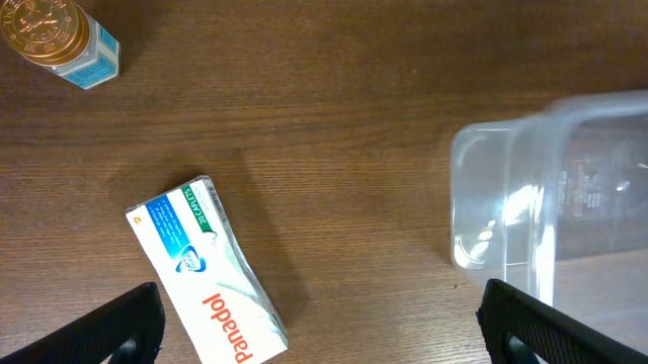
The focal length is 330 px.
lateral offset of the white Panadol box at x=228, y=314 from the gripper fingers? A rough figure will do. Answer: Left: 2 inches
Is the gold cap within a radius of 16 inches around the gripper fingertips? Answer: Yes
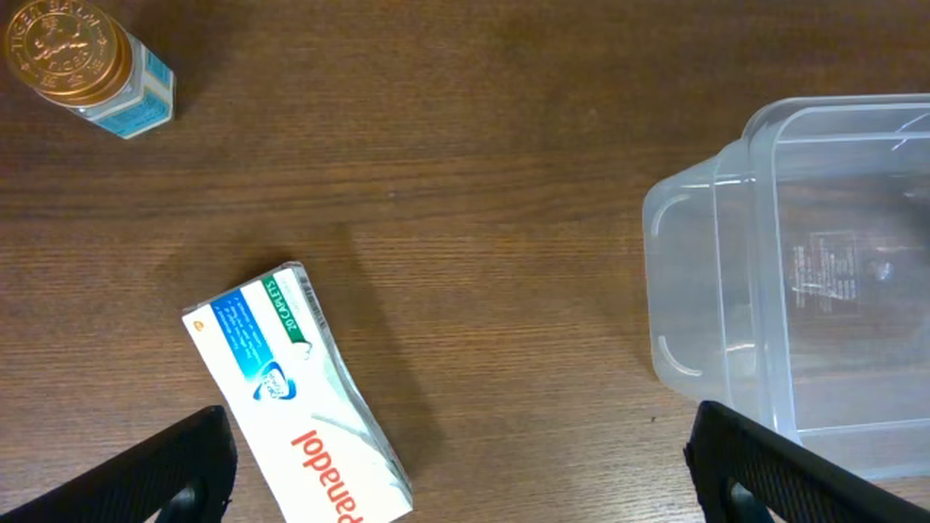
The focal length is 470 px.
lateral offset of the white Panadol box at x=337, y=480 from the gripper fingers? A rough figure will do. Answer: Left: 2 inches
Is the gold cap within a radius of 12 inches around the gripper fingertips? Answer: Yes
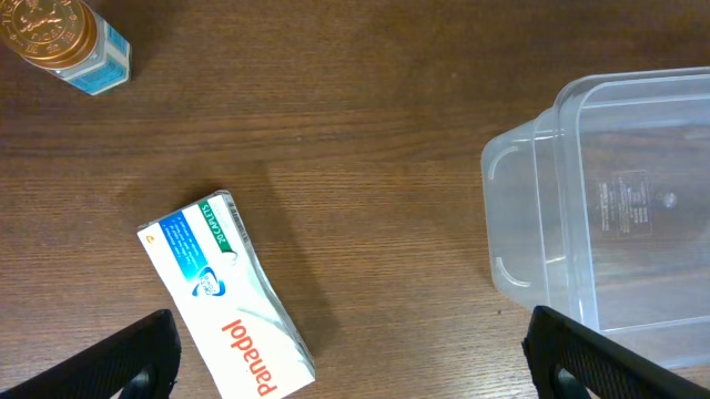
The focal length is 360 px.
lateral offset of the white Panadol box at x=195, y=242 from the gripper fingers? A rough figure will do. Answer: Left: 3 inches
Is the gold cap within a radius of 4 inches around the gripper fingertips? Answer: No
